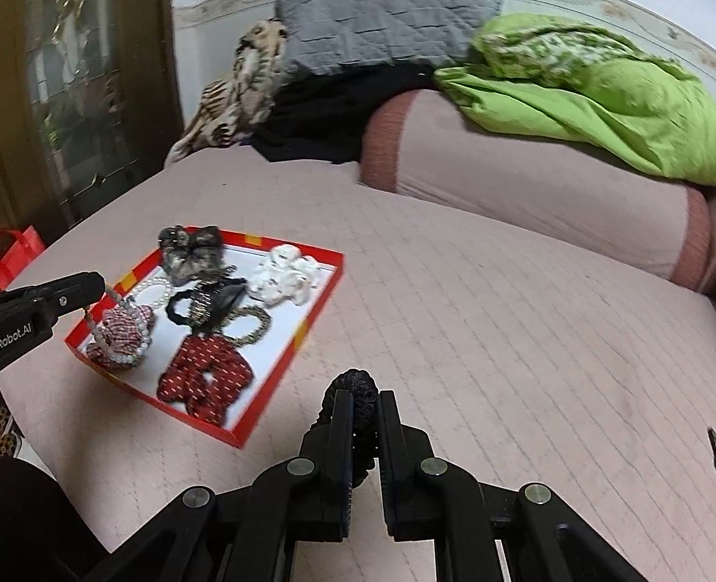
Prompt: Estimate, in the real 3D scene, the distance from point (614, 345) to point (156, 423).
[A] 13 in
[B] 8 in
[C] 34 in
[D] 21 in
Response: D

Prompt: Estimate, in the real 3D scene, the distance from point (458, 309) to point (473, 419).
[A] 6 in
[B] 11 in
Response: A

Prompt: Estimate, in the real 3D scene, the distance from point (603, 338) to point (301, 359).
[A] 15 in
[B] 4 in
[C] 10 in
[D] 6 in
Response: A

